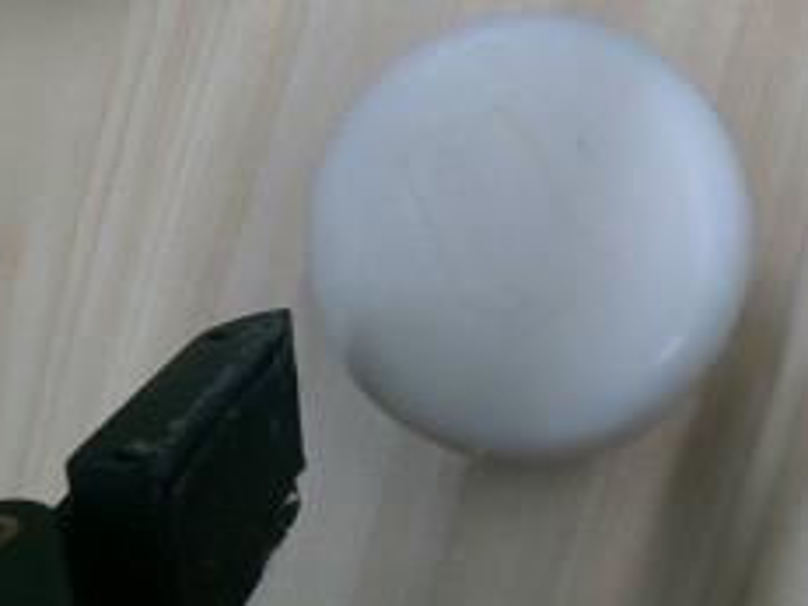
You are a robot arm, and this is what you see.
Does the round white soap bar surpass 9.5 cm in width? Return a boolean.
false

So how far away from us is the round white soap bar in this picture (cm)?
10.3 cm

